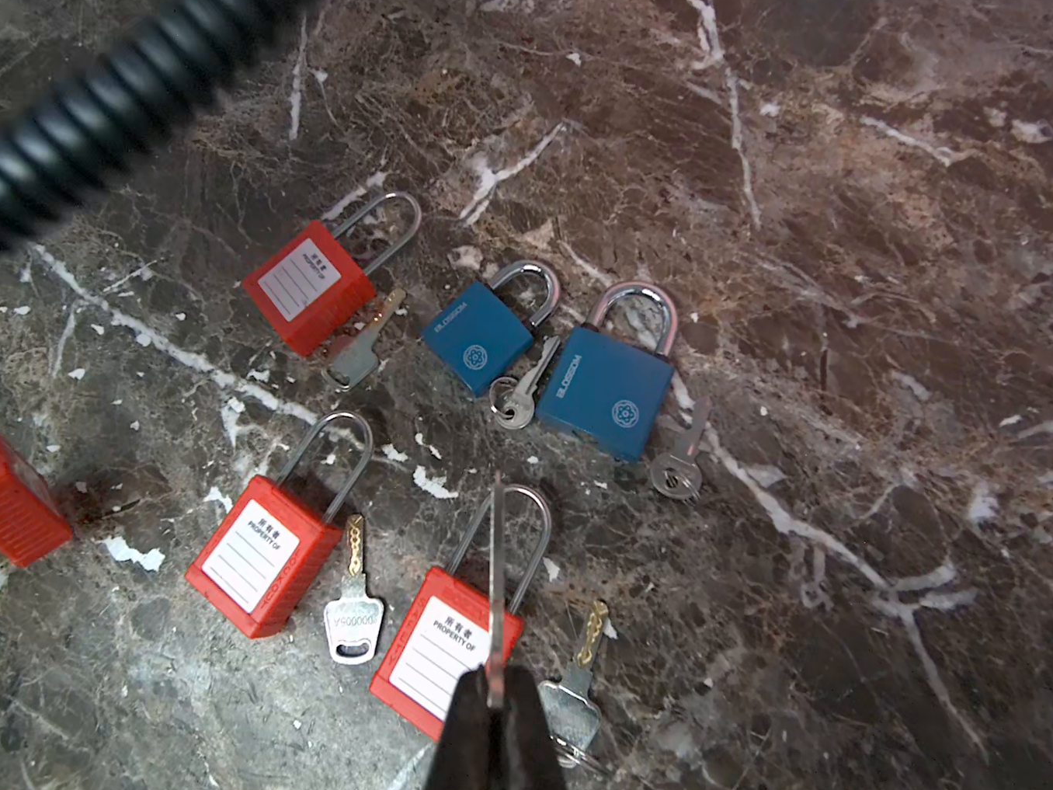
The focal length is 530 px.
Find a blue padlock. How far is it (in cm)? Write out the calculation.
Location: (612, 380)
Endpoints: (569, 340), (669, 386)
Span in pixels = √((669 - 569)² + (386 - 340)²) = 110 px
Real span ≈ 4.3 cm
Depth = focal length · real span / span in pixels = 530 · 4.3 / 110 = 20.7 cm
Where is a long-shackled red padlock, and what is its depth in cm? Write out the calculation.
Location: (255, 571)
Endpoints: (249, 486), (334, 547)
Span in pixels = √((334 - 249)² + (547 - 486)²) = 105 px
Real span ≈ 4.1 cm
Depth = focal length · real span / span in pixels = 530 · 4.1 / 105 = 20.7 cm
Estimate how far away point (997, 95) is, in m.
0.242
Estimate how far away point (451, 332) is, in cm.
22.6
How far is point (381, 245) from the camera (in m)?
0.260
